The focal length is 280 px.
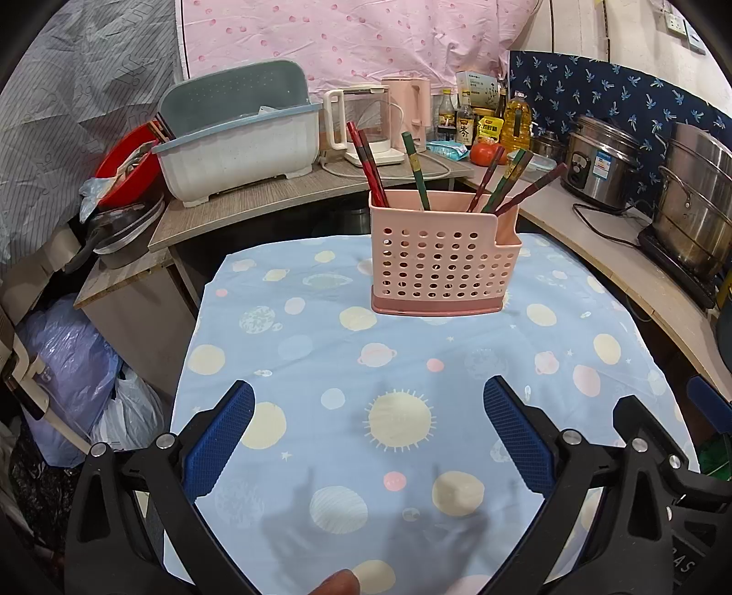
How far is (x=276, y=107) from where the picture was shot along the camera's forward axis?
646mm

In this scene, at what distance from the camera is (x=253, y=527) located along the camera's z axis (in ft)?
0.557

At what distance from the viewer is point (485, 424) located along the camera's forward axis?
24.5 cm

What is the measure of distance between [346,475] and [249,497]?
0.094 meters

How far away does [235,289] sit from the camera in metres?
0.413

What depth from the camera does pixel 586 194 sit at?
0.601m

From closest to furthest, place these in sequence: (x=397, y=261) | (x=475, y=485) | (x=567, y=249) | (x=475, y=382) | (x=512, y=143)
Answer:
(x=475, y=485)
(x=475, y=382)
(x=397, y=261)
(x=567, y=249)
(x=512, y=143)

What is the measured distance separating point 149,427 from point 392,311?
0.894 meters

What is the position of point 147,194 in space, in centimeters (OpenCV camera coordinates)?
(-60.1, -28.1, 56.0)

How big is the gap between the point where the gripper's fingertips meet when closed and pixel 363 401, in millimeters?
161

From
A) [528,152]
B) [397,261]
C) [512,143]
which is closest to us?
[528,152]

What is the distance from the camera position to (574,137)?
22.06 inches

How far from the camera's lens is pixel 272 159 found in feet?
1.852

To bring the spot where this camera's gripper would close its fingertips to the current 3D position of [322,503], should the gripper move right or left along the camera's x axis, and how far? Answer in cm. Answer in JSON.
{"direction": "left", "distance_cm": 3.8}

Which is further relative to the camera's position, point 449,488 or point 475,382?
point 475,382

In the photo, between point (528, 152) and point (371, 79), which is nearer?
point (528, 152)

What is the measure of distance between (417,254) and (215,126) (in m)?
0.495

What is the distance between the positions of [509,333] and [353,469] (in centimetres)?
25.2

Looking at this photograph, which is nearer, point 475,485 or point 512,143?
point 475,485

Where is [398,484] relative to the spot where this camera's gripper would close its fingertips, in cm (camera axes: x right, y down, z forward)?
(2.8, 13.0, 7.7)

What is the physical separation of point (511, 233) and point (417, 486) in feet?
1.020

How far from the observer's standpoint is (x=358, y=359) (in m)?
0.314

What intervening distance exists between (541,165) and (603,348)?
60.5cm

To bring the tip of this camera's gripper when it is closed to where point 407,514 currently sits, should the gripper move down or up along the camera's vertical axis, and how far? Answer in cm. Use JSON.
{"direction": "down", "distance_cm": 15.0}

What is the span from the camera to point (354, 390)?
0.284 metres

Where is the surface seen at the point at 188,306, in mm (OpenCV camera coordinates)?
(-465, 25, 629)

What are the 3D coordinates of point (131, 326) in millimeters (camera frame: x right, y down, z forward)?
(-647, 79, 573)
